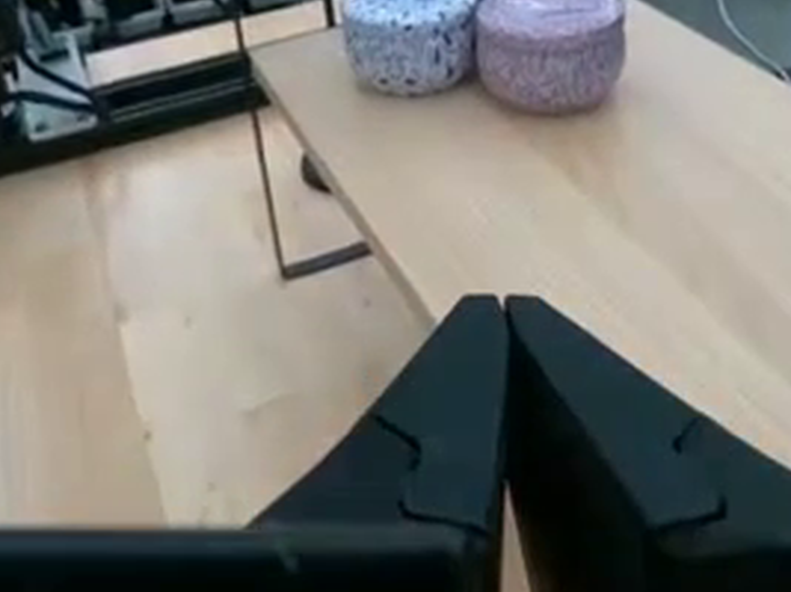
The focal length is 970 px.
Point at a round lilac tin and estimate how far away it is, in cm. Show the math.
Location: (552, 25)
Edge pixels: (478, 47), (623, 47)
Span in pixels = 623 - 478 = 145 px
Physical span ≈ 5.9 cm
Depth = focal length · physical span / span in pixels = 970 · 5.9 / 145 = 39.5 cm
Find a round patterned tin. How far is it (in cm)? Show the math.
Location: (407, 10)
Edge pixels: (345, 32), (472, 32)
Span in pixels = 472 - 345 = 127 px
Physical span ≈ 5.5 cm
Depth = focal length · physical span / span in pixels = 970 · 5.5 / 127 = 42.0 cm
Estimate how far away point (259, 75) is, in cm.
47.8
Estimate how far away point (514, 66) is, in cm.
39.2
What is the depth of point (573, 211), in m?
0.345
